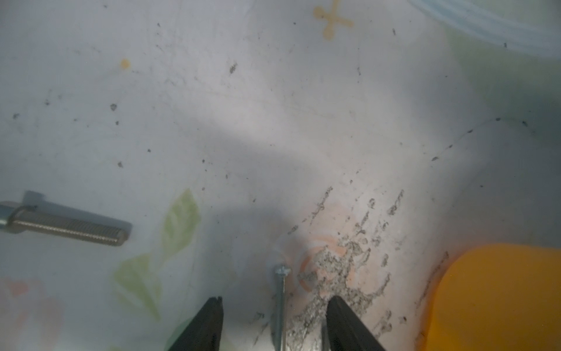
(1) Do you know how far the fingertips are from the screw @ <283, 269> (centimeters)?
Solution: 1.4cm
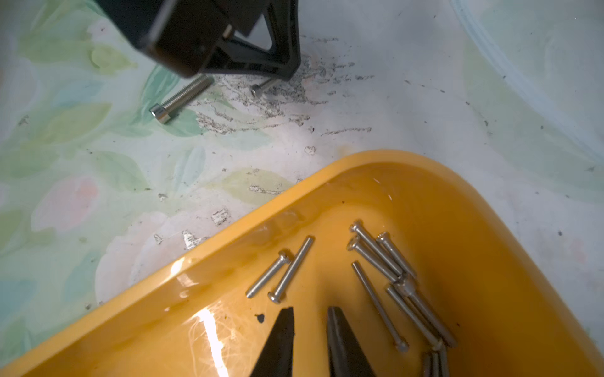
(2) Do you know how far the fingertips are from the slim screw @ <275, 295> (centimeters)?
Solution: 4.3cm
